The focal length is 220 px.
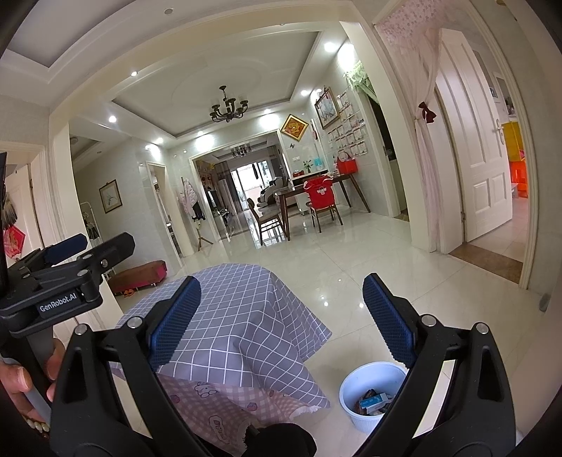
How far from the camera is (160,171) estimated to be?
3.81 m

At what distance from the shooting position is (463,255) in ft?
4.00

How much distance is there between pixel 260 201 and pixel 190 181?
1628mm

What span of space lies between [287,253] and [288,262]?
12.08 inches

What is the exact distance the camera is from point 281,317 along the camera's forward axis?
0.52 metres

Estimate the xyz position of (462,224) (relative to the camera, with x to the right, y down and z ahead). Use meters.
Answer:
(1.485, 0.057, 1.327)

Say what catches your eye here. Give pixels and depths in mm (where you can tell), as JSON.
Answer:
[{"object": "pink printed cloth", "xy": [210, 404]}, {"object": "grey-lilac checked cloth", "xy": [239, 316], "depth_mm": 418}]

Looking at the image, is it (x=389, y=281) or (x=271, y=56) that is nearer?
(x=389, y=281)

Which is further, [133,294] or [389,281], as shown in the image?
[133,294]

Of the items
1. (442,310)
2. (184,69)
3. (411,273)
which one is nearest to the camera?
(442,310)

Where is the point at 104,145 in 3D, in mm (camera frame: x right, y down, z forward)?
(-2837, -1156, 2452)

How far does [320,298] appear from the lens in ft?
4.96

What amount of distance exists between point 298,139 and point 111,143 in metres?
3.77

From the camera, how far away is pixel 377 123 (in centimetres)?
242.2

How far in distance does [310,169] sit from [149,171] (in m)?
3.28

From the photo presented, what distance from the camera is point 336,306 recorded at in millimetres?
1358

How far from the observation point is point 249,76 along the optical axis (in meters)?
2.75

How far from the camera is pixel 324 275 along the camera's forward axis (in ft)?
6.05
